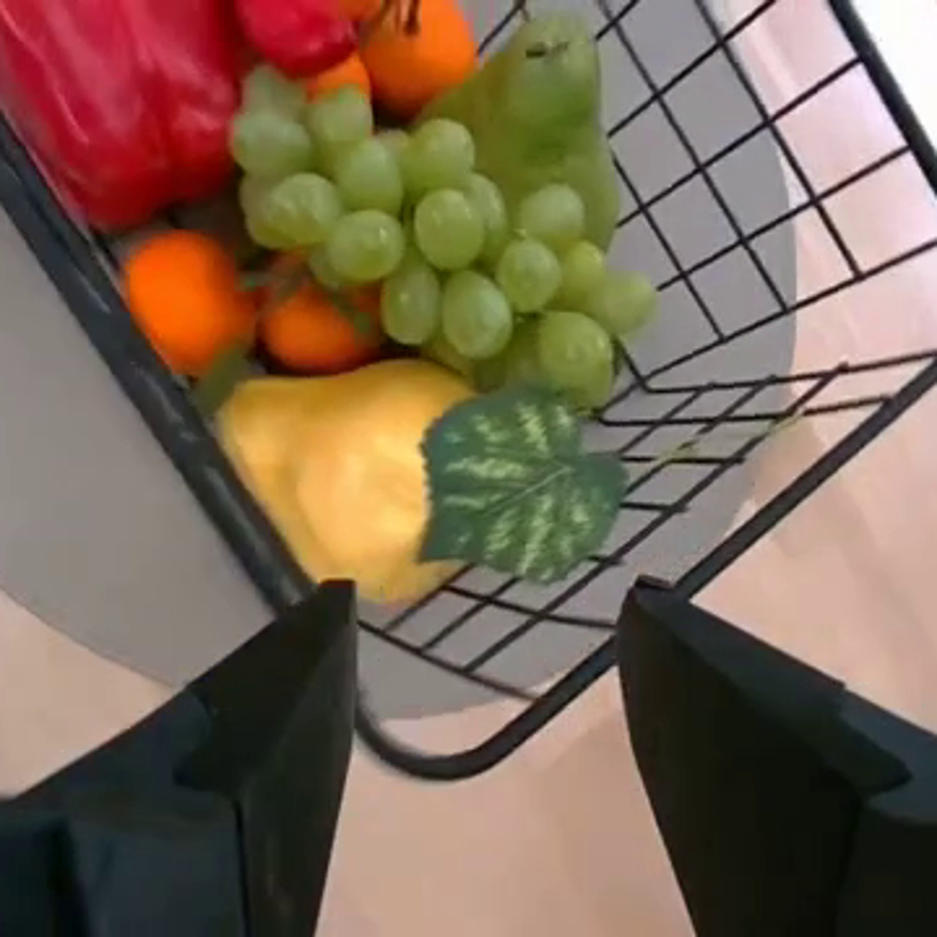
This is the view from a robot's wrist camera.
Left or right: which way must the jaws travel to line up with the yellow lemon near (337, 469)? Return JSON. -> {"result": "left"}
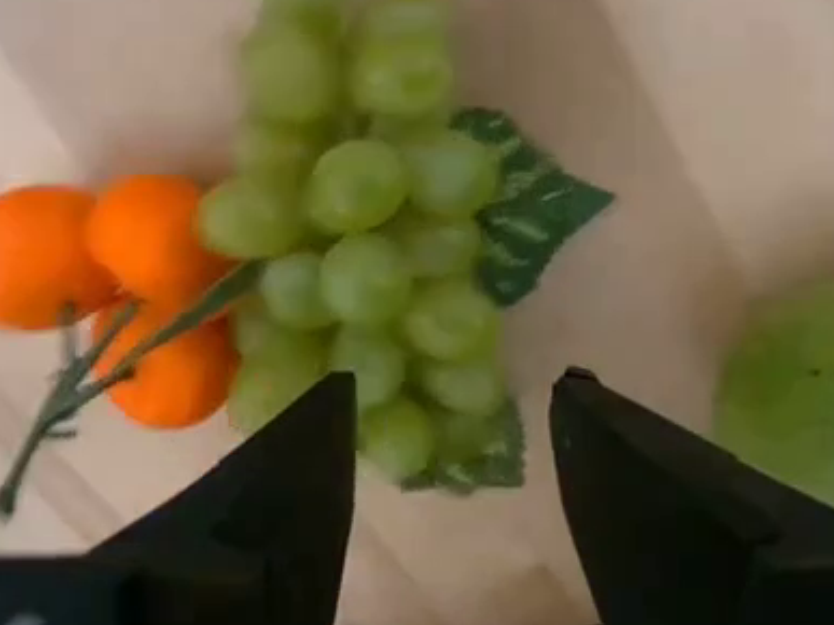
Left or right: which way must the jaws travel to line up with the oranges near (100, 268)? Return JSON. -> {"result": "left"}
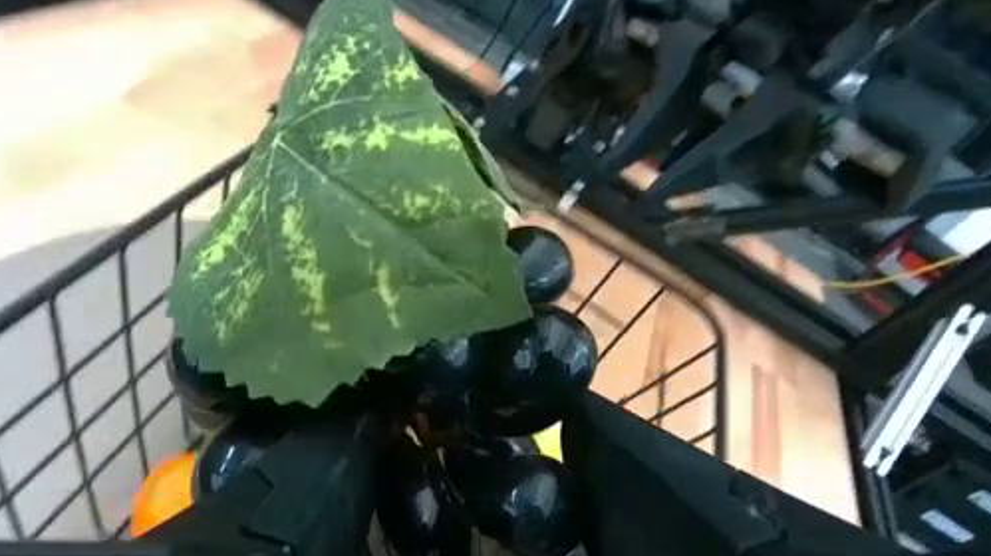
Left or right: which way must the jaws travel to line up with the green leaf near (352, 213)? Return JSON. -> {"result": "left"}
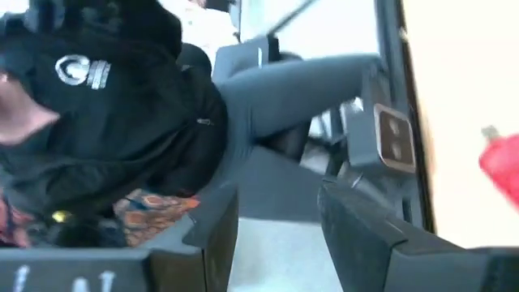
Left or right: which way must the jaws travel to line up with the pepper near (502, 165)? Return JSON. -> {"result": "right"}
